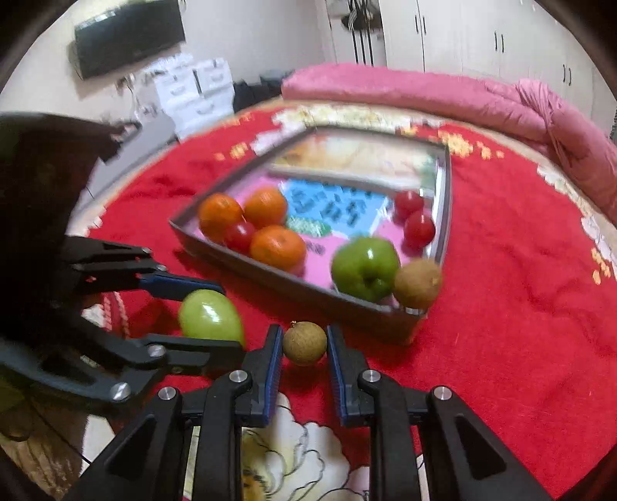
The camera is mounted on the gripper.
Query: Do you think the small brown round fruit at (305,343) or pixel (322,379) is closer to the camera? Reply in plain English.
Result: That's the small brown round fruit at (305,343).
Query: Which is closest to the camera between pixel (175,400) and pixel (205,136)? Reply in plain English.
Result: Pixel (175,400) is closer to the camera.
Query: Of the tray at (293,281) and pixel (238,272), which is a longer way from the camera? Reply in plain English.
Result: The more distant is pixel (238,272).
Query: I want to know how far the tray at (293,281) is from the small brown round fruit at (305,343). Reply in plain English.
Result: Just about 0.041 m.
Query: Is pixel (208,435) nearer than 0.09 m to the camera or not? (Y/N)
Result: Y
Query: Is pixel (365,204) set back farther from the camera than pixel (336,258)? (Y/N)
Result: Y
